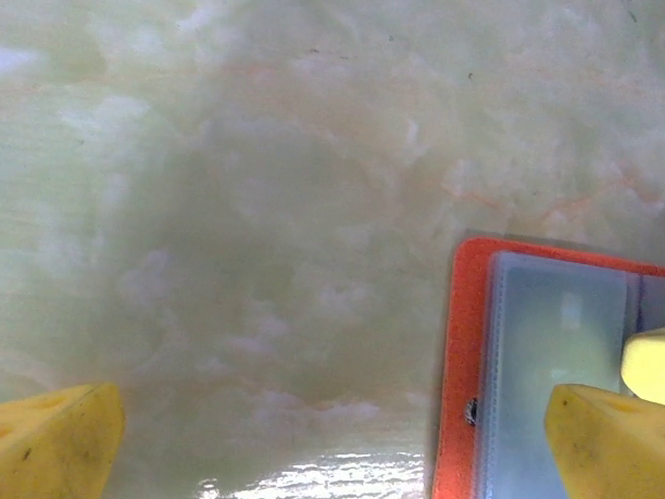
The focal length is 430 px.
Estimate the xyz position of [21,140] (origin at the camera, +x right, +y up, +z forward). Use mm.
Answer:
(-71, 25, 96)

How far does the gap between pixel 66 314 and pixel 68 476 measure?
37 mm

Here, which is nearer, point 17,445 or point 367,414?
point 17,445

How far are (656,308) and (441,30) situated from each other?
12.1 centimetres

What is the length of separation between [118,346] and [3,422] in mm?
32

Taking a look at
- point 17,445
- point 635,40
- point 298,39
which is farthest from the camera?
point 635,40

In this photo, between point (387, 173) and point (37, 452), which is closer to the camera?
point (37, 452)

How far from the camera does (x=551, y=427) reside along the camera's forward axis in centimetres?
9.2

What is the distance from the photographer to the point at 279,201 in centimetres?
11.4

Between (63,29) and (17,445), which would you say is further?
(63,29)

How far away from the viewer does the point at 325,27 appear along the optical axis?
0.120m

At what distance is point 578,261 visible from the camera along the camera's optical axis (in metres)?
0.143

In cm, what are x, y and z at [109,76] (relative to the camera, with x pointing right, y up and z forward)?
(-5.4, 4.2, 10.2)

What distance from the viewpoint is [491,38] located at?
0.138m

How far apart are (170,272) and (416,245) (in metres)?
0.069

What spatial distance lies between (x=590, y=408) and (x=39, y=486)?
3.75 inches

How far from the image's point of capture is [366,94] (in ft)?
0.404

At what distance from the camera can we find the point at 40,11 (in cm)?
9.8

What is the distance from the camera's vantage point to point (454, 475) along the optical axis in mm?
125

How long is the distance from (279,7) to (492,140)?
0.076m

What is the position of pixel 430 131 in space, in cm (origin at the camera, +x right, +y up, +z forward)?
(3.0, 3.6, 12.9)

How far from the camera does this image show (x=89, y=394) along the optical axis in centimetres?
8.2

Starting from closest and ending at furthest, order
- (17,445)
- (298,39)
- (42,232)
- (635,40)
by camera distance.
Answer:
(17,445)
(42,232)
(298,39)
(635,40)
